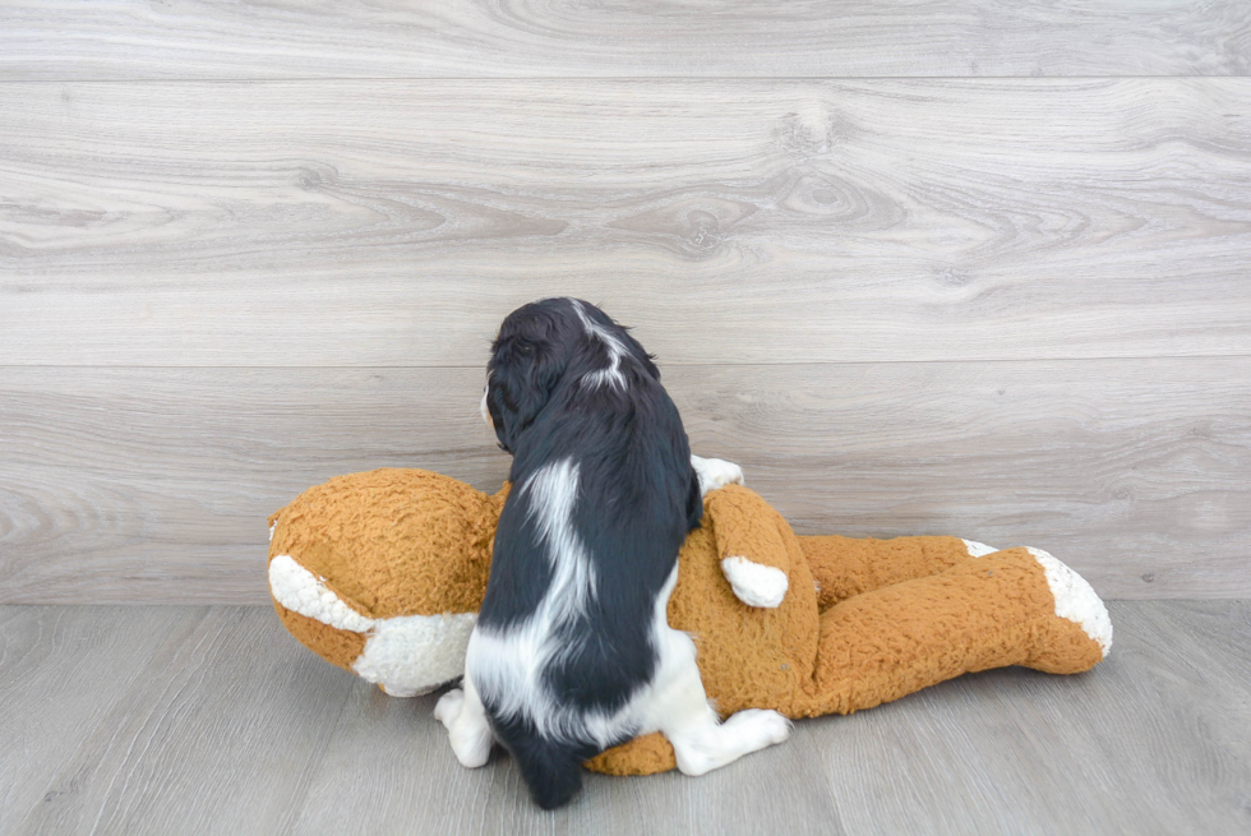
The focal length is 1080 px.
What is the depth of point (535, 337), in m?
0.693
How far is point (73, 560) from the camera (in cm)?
90.0
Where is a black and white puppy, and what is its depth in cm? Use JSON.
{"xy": [589, 563], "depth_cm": 62.8}
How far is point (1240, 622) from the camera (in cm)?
86.0
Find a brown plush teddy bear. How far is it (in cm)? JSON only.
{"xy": [729, 600], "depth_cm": 70.5}
